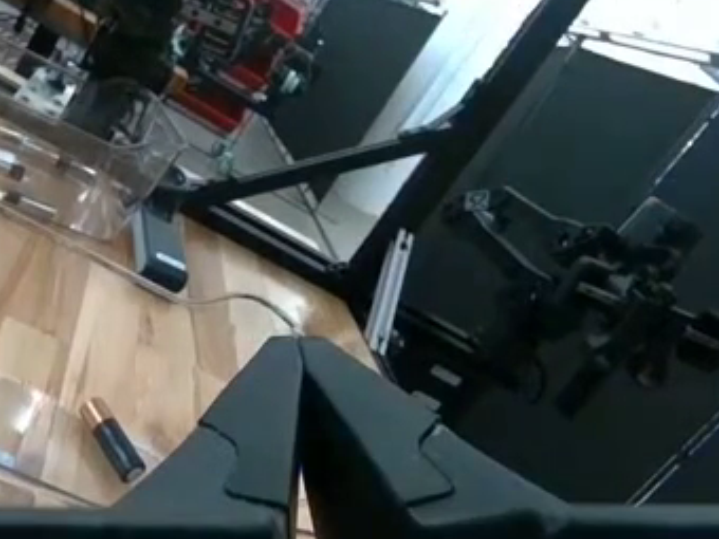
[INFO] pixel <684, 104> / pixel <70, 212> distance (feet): 9.4
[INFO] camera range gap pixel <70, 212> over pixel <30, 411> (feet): 0.7
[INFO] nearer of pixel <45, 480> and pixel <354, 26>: pixel <45, 480>
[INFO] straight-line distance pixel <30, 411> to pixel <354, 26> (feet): 14.5
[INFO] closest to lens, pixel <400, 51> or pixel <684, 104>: pixel <684, 104>
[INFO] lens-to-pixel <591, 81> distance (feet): 10.8
